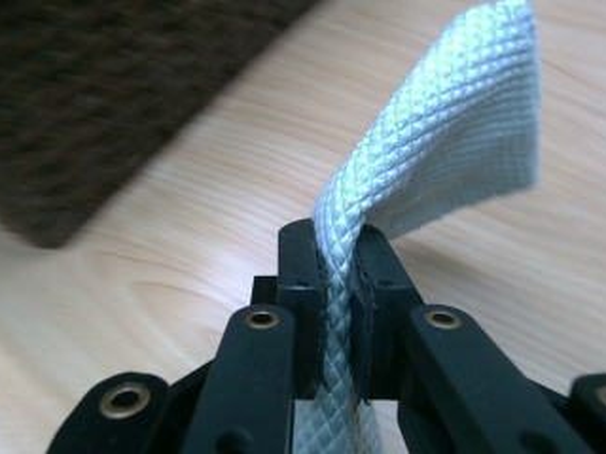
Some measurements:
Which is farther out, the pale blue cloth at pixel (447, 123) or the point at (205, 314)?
That would be the point at (205, 314).
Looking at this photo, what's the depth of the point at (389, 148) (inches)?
The point at (389, 148) sits about 3.6 inches away.
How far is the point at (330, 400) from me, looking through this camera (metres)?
Close to 0.087 metres.
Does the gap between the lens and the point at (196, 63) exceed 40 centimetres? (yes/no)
no
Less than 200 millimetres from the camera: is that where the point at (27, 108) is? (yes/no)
yes
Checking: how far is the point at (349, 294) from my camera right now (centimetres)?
Roughly 9.0 centimetres from the viewpoint.
